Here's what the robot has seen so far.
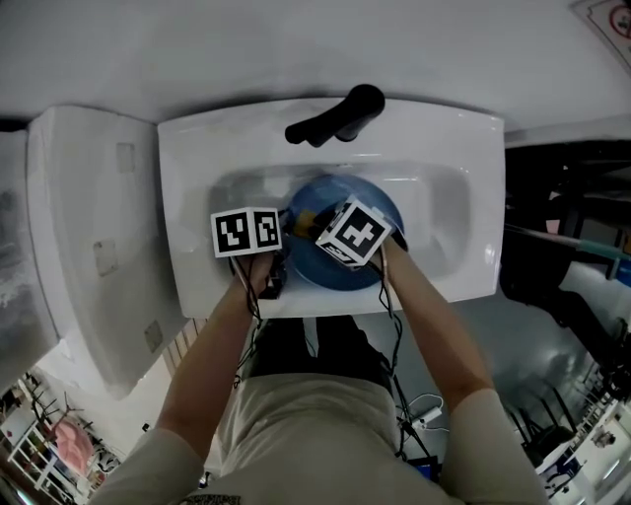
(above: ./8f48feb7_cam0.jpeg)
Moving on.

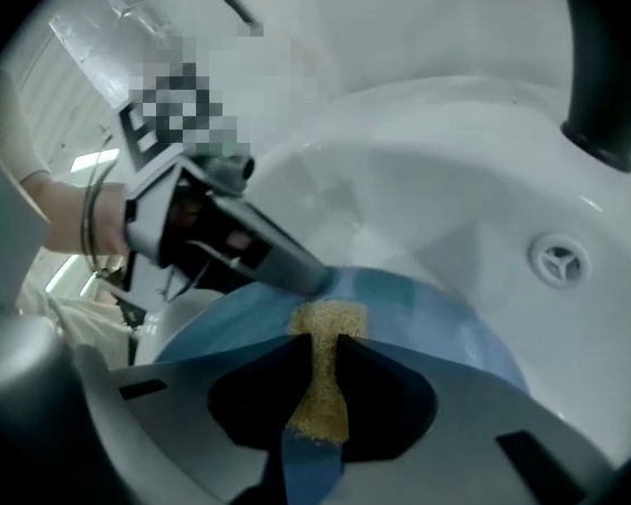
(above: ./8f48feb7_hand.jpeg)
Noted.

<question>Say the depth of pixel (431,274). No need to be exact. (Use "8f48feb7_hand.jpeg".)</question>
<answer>Roughly 126 millimeters from the viewpoint.</answer>
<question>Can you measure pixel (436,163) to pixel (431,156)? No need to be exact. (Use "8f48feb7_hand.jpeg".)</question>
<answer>They're about 7 millimeters apart.</answer>
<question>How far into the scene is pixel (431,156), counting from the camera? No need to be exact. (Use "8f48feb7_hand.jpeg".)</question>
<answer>Roughly 87 millimeters.</answer>
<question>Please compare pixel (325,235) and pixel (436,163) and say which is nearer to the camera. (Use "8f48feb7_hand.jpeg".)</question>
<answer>Pixel (436,163), it seems.</answer>
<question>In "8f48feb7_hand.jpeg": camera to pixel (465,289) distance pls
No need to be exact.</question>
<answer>About 95 millimeters from the camera.</answer>
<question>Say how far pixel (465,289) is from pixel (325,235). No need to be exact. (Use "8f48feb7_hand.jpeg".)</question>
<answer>I get 182 millimeters.</answer>
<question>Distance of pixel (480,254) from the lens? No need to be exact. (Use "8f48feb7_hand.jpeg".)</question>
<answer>76 millimeters, roughly.</answer>
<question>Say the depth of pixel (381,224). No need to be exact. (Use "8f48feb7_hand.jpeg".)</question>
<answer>Roughly 166 millimeters from the viewpoint.</answer>
